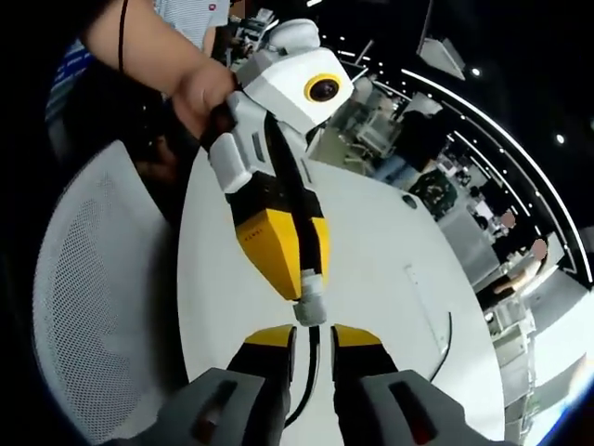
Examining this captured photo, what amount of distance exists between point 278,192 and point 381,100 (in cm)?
421.9

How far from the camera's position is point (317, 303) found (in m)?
0.110

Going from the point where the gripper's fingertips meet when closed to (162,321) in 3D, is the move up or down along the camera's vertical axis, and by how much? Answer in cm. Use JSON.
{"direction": "down", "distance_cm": 7.1}

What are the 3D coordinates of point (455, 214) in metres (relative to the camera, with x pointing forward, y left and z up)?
(0.920, -0.888, 0.100)

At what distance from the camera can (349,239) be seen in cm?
49.0

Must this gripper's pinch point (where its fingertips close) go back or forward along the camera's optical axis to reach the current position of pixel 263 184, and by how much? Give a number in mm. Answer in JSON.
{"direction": "back", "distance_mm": 25}

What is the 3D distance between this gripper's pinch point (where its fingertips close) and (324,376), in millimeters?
209

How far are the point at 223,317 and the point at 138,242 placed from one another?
7.34 inches

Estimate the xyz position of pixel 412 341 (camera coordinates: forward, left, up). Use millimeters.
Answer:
(366, -256, -264)

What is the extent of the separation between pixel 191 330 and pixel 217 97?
273mm

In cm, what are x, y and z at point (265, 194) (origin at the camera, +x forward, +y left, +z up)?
(9.9, 2.1, 1.9)

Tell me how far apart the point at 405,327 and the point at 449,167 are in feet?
12.457

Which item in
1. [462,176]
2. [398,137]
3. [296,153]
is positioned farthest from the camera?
[462,176]

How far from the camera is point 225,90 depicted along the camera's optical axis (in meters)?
0.112

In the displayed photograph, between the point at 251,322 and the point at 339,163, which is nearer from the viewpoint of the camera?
the point at 251,322

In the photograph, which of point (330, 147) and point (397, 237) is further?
point (330, 147)

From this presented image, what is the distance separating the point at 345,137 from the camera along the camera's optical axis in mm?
3877

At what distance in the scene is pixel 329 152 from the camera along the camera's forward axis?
2914 mm

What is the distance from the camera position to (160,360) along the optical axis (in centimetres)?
16.8

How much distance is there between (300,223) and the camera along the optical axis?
0.127m

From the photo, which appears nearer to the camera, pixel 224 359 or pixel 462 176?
pixel 224 359

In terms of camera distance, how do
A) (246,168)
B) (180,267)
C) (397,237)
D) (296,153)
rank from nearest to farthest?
(246,168), (296,153), (180,267), (397,237)

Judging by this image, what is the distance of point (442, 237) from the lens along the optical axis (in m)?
0.893

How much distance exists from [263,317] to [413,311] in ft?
1.280

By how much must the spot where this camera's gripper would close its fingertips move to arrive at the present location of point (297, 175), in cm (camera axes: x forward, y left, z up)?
(1.0, 1.0, 10.1)

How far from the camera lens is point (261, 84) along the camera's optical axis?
0.332 feet

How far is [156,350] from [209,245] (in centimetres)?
19.8
